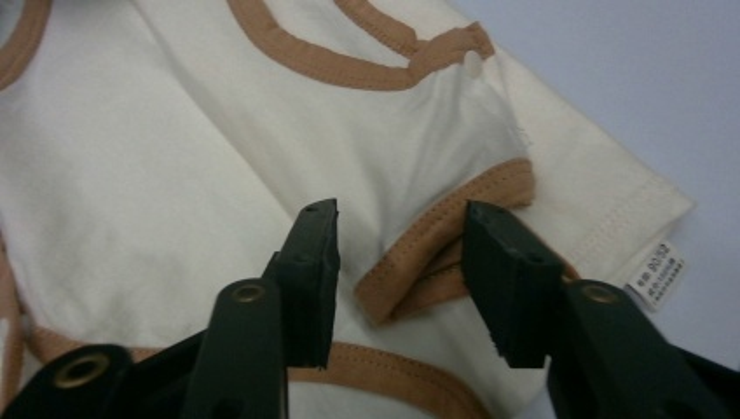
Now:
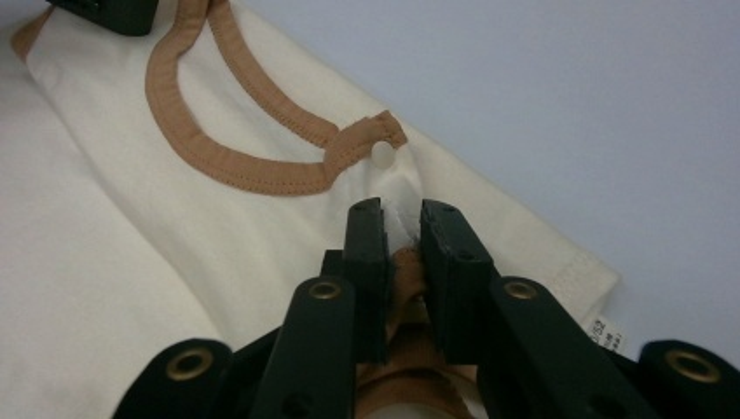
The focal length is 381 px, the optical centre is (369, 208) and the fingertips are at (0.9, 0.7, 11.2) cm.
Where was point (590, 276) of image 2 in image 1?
[663, 200]
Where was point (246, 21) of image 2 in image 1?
out of view
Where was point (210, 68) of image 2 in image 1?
out of view
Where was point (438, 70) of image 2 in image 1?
out of view
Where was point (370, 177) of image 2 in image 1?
[462, 81]
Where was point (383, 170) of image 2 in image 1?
[472, 78]
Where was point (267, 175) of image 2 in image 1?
[348, 70]
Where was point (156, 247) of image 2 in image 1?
[229, 138]
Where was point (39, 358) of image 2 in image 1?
[128, 228]
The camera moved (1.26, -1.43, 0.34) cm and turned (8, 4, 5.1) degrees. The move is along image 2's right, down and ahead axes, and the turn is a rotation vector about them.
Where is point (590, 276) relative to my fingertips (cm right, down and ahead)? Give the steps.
In image 1: (663, 200)
Lens distortion: small
Corrected for the turn = (663, 200) rotated by (-8, -4, -5.1) degrees = (624, 229)
Parallax in y = 229 − 276 = -47 px
Pixels from centre = 229 − 208 = 21 px
Depth = (focal length × move down − pixels from centre × move ahead) ÷ parallax = (381 × (-1.43) − 21 × 0.34) ÷ (-47) = (-544.83 − 7.14) ÷ (-47) = -551.97 ÷ (-47) = 11.7 cm
Right of the camera = (x − centre x) × depth ÷ focal length = (590 − 369) × 11.7 ÷ 381 = 6.8 cm
Down from the camera = (y − centre y) × depth ÷ focal length = (276 − 208) × 11.7 ÷ 381 = 2.1 cm
From the fingertips = (right, down, depth) − fingertips = (6.8, 2.1, 11.7) − (0.9, 0.7, 11.2) = (5.9, 1.4, 0.5) cm
Is that point where the fingertips would close? no
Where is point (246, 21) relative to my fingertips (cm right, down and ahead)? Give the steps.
In image 1: out of view, so can't triangulate
Depth ≈ 18.6 cm
Right of the camera = (x − centre x) × depth ÷ focal length = (246 − 369) × 18.6 ÷ 381 = -6.0 cm
Down from the camera = (y − centre y) × depth ÷ focal length = (21 − 208) × 18.6 ÷ 381 = -9.1 cm
From the fingertips = (right, down, depth) − fingertips = (-6.0, -9.1, 18.6) − (0.9, 0.7, 11.2) = (-6.9, -9.8, 7.4) cm
Is that point where the fingertips would close? no
